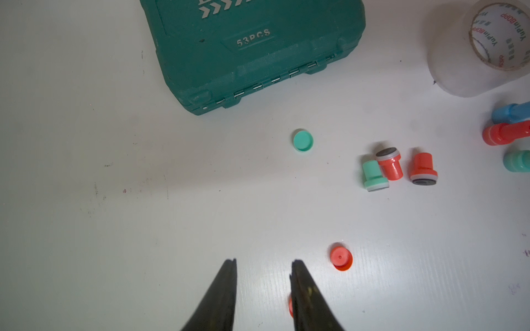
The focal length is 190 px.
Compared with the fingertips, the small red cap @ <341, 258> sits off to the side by 97 millimetres right.
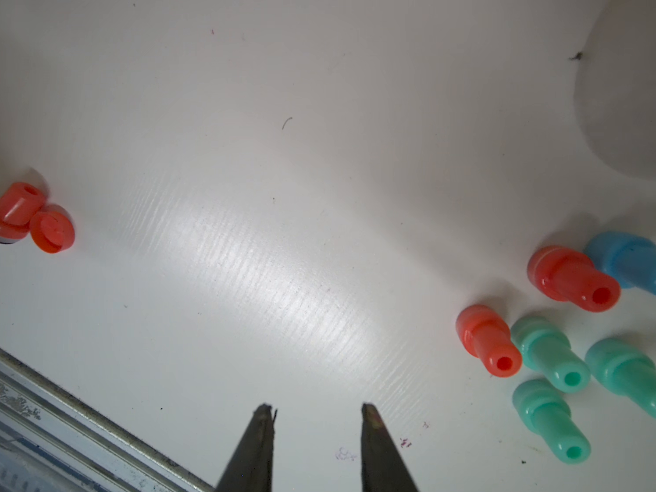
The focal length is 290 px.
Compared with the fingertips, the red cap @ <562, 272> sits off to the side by 124 millimetres right.
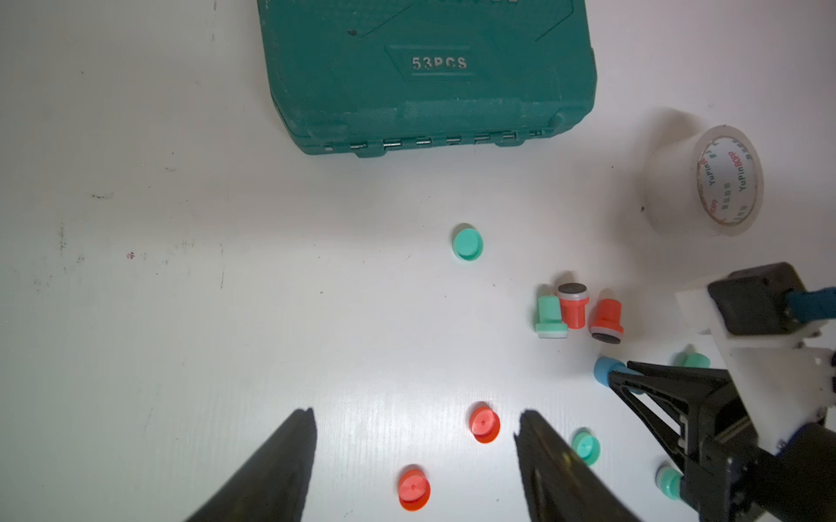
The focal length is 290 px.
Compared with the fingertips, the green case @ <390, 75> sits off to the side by 18 millimetres left.
